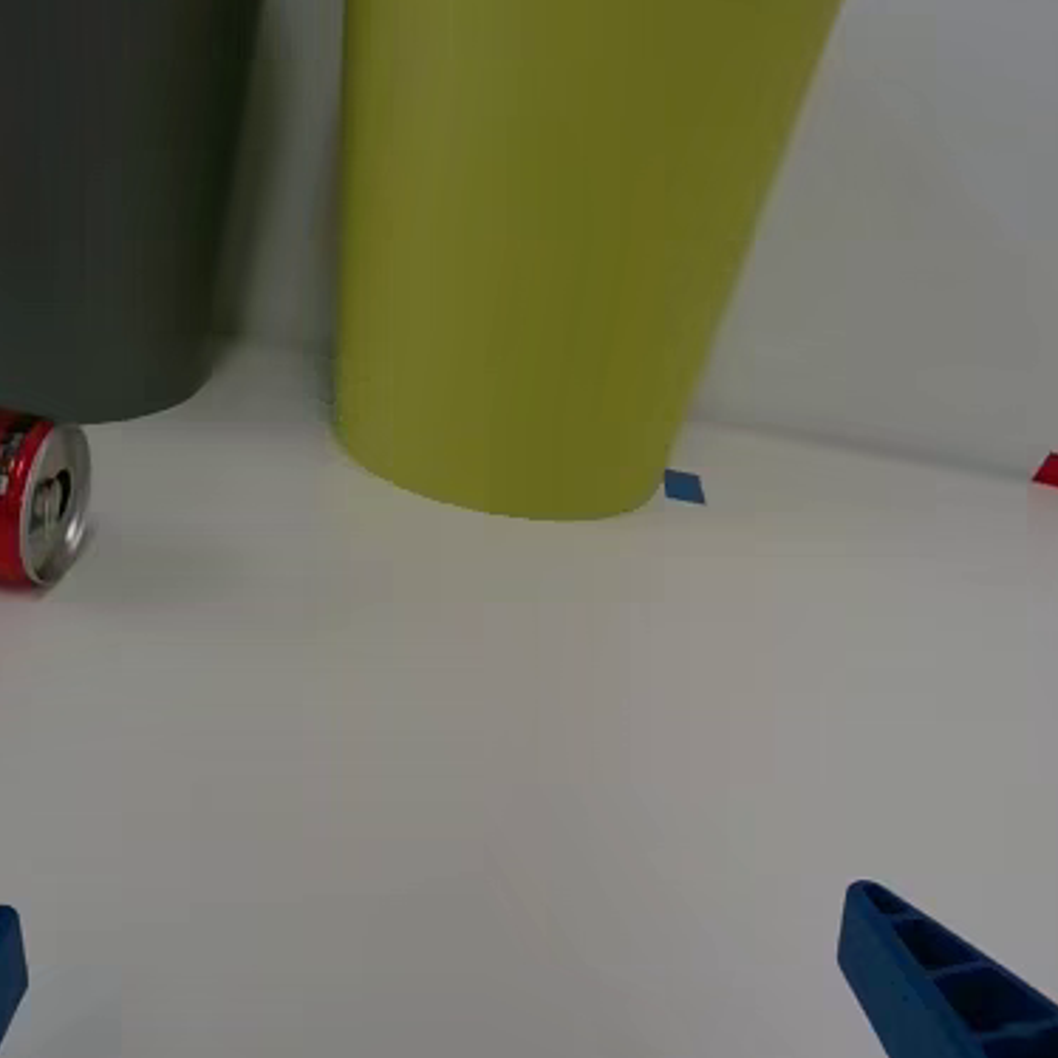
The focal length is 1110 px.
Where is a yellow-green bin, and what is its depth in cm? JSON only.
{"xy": [558, 140], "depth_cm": 38.3}
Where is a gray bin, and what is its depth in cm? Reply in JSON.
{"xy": [26, 72], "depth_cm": 39.5}
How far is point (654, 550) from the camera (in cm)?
45.9
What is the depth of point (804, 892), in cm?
28.5
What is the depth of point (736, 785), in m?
0.32
